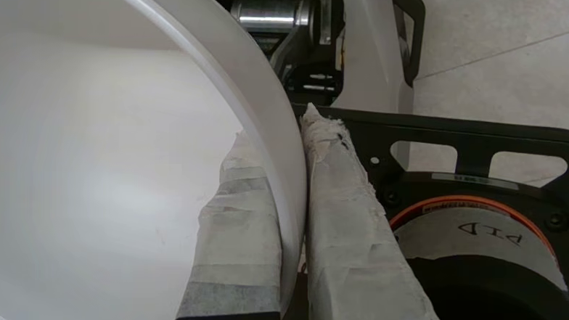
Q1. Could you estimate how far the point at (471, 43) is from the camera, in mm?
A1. 1056 millimetres.

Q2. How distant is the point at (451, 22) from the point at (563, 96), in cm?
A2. 30 centimetres.

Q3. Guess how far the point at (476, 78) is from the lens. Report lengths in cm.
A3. 109 centimetres.

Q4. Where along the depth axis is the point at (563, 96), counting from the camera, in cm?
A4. 106 centimetres.

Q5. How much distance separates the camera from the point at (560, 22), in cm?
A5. 99 centimetres.

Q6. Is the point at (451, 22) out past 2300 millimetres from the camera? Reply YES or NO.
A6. NO.

